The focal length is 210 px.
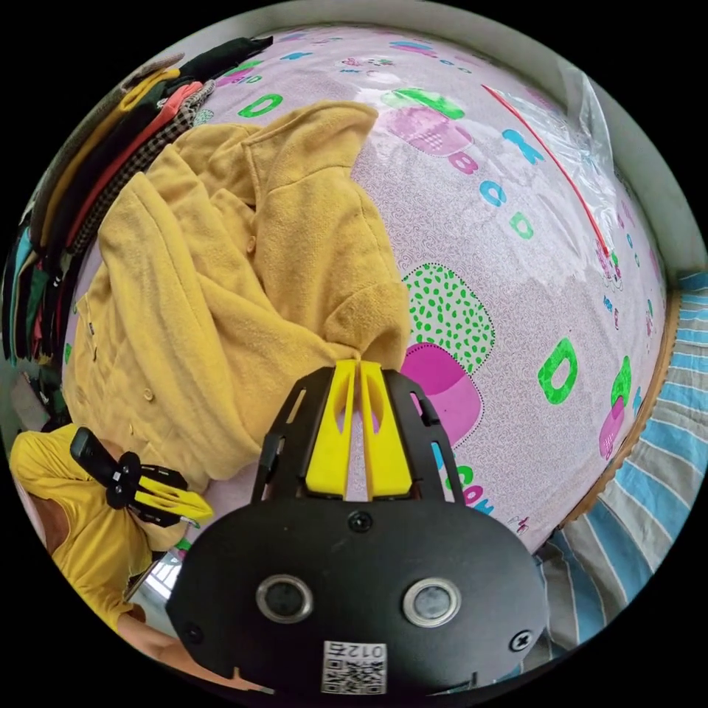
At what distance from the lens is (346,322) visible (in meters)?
0.204

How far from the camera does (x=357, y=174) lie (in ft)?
0.818

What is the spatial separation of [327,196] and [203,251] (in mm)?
182

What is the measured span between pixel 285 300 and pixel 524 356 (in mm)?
364

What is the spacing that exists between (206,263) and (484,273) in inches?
15.64

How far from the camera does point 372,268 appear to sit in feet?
0.670

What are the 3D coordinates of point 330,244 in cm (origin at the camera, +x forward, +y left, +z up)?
(20.6, 2.7, 12.5)

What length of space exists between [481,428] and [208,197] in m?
0.571

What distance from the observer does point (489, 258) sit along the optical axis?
0.256 meters

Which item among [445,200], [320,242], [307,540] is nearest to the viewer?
[307,540]

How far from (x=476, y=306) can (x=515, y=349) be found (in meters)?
0.099

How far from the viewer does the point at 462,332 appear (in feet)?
0.882

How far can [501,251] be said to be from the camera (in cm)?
25.3

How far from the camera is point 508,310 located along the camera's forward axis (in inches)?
10.30

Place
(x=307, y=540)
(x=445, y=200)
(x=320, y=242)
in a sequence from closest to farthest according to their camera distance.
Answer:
(x=307, y=540), (x=320, y=242), (x=445, y=200)

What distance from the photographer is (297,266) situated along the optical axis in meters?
0.211

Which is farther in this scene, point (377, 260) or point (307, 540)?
point (377, 260)

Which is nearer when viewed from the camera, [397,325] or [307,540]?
[307,540]

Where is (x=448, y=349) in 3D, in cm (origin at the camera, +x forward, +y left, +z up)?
(27.2, -13.0, 1.3)

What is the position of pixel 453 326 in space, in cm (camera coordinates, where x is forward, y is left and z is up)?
(26.9, -13.9, 4.6)

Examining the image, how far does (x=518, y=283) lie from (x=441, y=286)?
0.471ft

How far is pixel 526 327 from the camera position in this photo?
0.262 m
